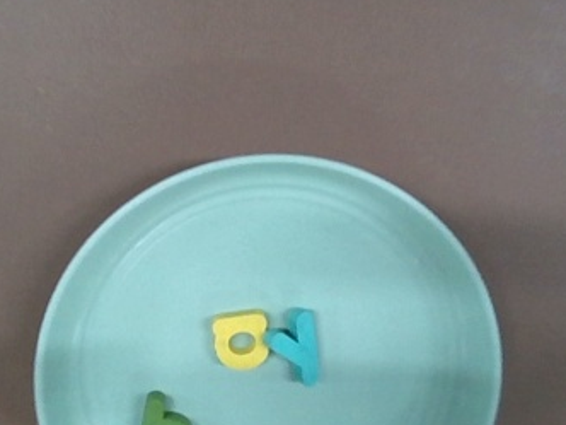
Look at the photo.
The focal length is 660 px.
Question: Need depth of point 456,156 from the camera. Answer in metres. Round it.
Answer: 0.30 m

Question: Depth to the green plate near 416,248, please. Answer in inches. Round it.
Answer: 11 in

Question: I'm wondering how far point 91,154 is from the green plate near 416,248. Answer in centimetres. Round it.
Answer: 14 cm

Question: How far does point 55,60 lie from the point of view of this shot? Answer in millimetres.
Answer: 274 mm

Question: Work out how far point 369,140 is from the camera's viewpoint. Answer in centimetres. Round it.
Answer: 29 cm

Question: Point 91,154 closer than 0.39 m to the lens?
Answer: yes

